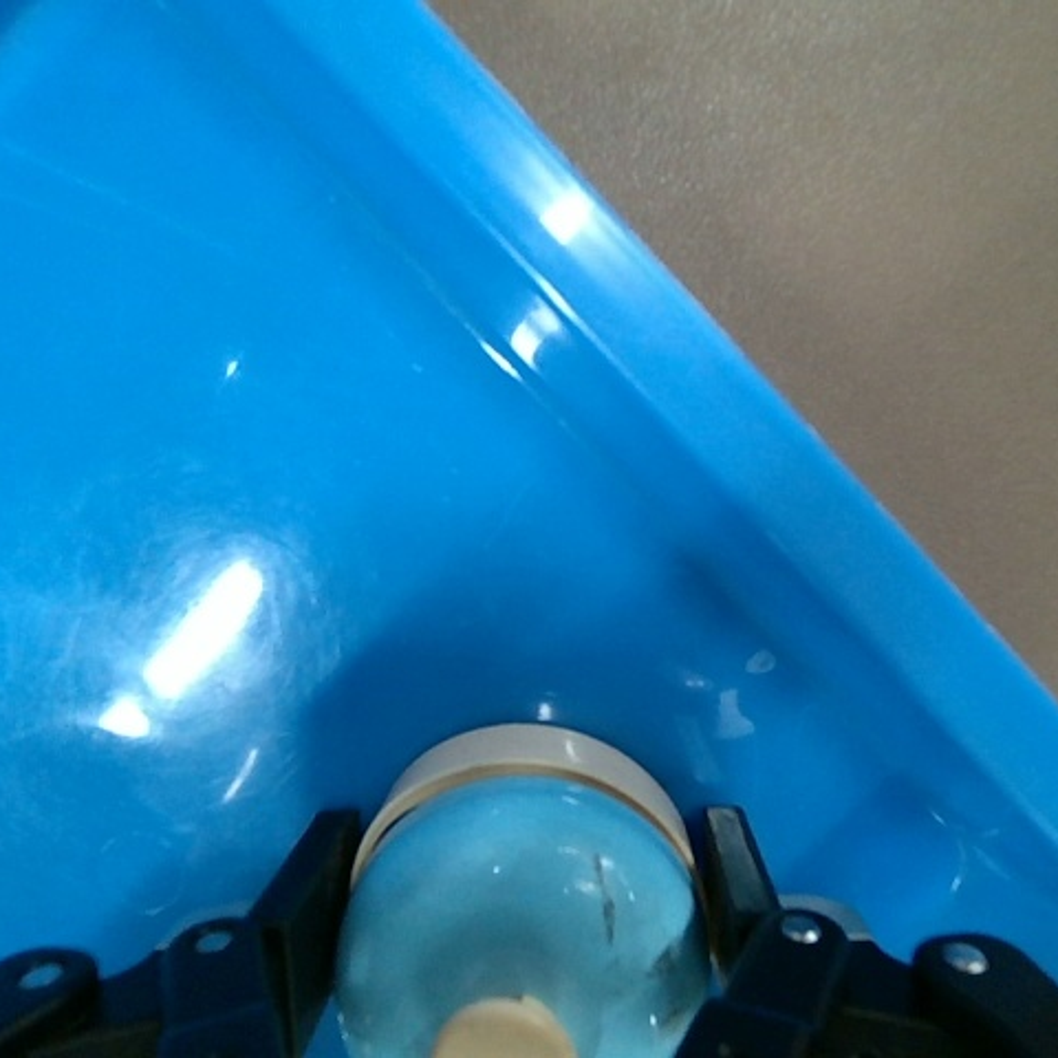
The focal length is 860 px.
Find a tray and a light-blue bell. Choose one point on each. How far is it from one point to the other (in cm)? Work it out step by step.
Tray: at (206, 331), depth ≈ 14.1 cm
Light-blue bell: at (525, 913), depth ≈ 11.8 cm
Difference in the image plane ≈ 10.2 cm
Depth difference = 14.1 - 11.8 = 2.3 cm
Straight-line distance = √(difference in the image plane² + depth difference²) = √(10.2² + 2.3²) = 10.5 cm
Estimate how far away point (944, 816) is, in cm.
14.9
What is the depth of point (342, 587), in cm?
14.9
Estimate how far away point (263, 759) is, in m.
0.153
